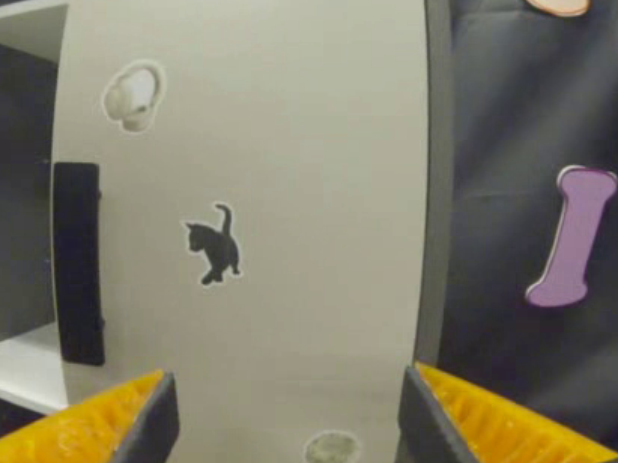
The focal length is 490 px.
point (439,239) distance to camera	0.322 metres
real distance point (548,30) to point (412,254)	0.740 metres
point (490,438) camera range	0.110 metres
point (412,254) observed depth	0.324 metres
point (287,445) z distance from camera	0.350 metres
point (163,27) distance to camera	0.312 metres
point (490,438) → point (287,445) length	0.282 metres
